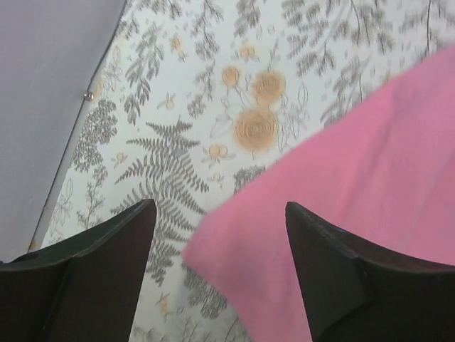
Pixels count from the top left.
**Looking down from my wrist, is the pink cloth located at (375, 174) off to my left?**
Nope.

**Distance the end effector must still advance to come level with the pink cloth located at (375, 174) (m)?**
The pink cloth located at (375, 174) lies ahead of the gripper tips, along the gripper axis, by 0.065 meters.

